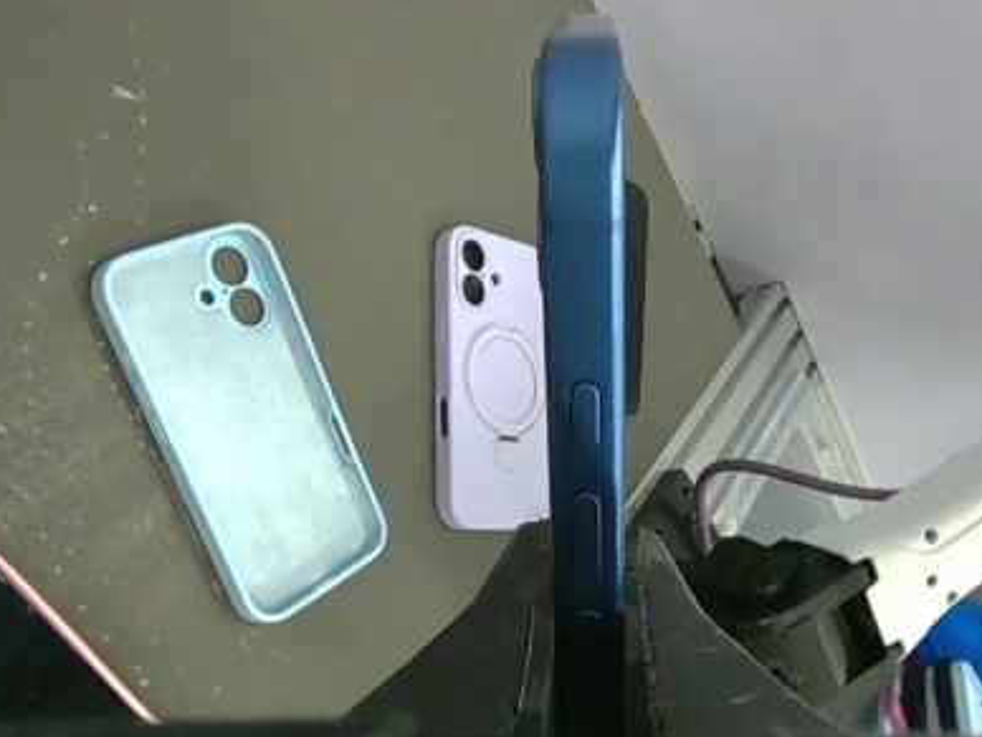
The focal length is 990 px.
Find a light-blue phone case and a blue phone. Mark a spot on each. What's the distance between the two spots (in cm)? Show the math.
Light-blue phone case: pixel (234, 396), depth: about 39.3 cm
Blue phone: pixel (578, 69), depth: about 8.6 cm
Gap across the image: about 14.1 cm
Depth gap = 39.3 - 8.6 = 30.7 cm
Distance = sqrt(gap across the image^2 + depth gap^2) = sqrt(14.1^2 + 30.7^2) = 33.8 cm
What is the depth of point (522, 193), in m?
0.55
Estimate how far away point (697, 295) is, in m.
0.68
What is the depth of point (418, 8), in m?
0.50
